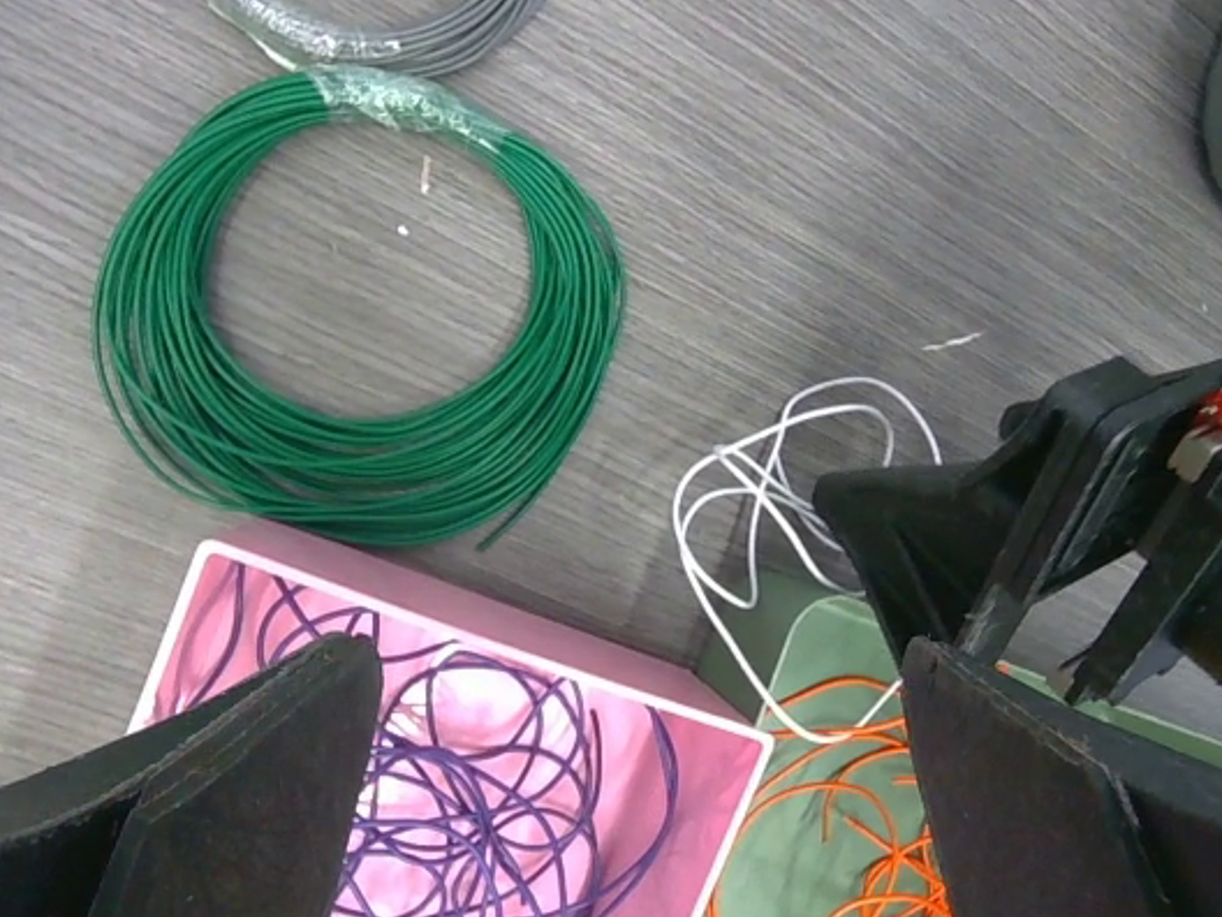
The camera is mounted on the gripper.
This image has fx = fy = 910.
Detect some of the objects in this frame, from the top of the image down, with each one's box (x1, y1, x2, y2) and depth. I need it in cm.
green wire coil: [93, 67, 627, 546], 27.7 cm
white wire: [671, 377, 942, 743], 30.8 cm

